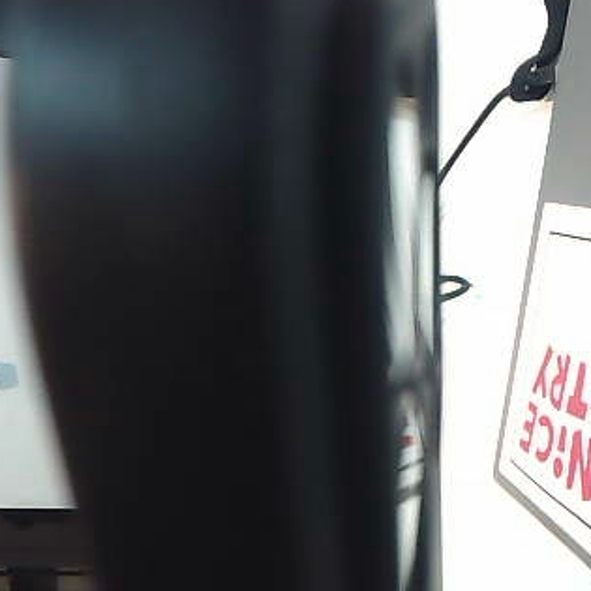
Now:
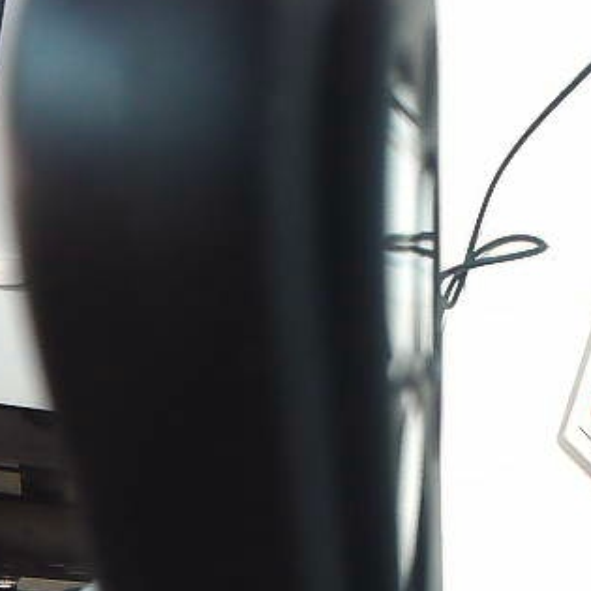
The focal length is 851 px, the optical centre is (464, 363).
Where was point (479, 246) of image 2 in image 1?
hidden
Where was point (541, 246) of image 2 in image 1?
[465, 286]
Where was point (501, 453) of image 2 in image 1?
[452, 494]
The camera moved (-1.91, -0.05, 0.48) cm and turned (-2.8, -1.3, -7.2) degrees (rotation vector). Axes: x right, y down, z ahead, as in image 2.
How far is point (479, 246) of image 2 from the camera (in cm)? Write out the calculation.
Same point in image 1: hidden, so can't triangulate
Depth ≈ 45.9 cm
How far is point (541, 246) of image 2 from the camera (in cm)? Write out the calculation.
Same point in image 1: (465, 286)
Lens distortion: small
With the camera's turn undone = (465, 286) rotated by (2.8, 1.3, 7.2) degrees = (497, 246)
Shift in x = 497 − 541 = -44 px
Pixels from centre = 497 − 464 = 33 px
Depth = (focal length × move right − pixels from centre × move ahead) / shift = (851 × (-1.91) − 33 × 0.48) / (-44) = (-1625.41 − 15.84) / (-44) = -1641.25 / (-44) = 37.3 cm
